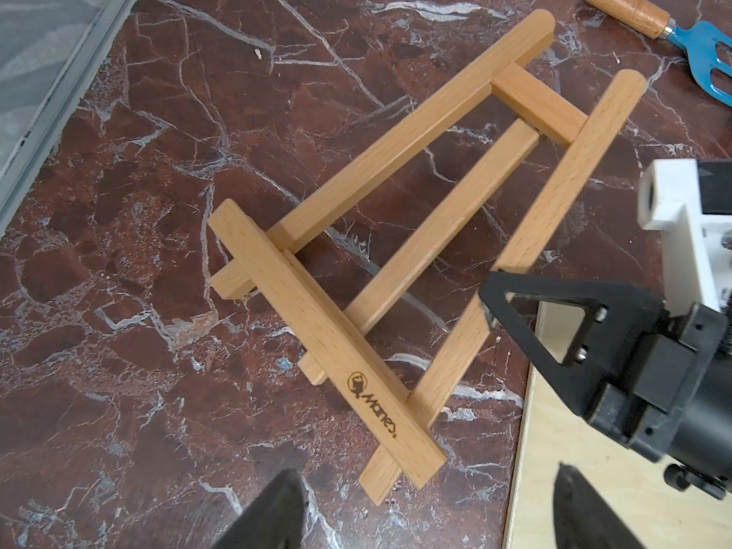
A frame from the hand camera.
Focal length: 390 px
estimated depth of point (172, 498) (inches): 10.6
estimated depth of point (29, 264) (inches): 11.6
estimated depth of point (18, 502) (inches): 10.6
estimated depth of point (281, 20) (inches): 13.0
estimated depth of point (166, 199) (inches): 11.9
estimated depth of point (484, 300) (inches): 8.4
